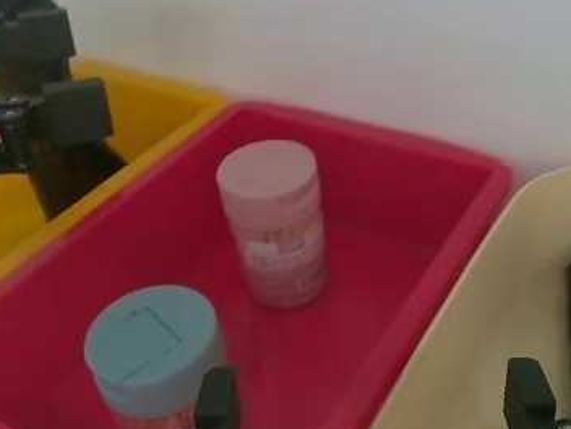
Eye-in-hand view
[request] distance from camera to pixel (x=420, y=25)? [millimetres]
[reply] Estimated at 324 mm.
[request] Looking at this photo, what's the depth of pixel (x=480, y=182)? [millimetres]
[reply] Maybe 327 mm.
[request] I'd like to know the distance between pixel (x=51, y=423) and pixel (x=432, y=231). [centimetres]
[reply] Looks like 22.4 cm.
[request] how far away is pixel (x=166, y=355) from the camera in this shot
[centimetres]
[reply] Looks like 23.3 cm.
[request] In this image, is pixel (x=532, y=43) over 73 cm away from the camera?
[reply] No.
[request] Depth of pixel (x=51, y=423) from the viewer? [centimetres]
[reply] Approximately 31.5 cm.
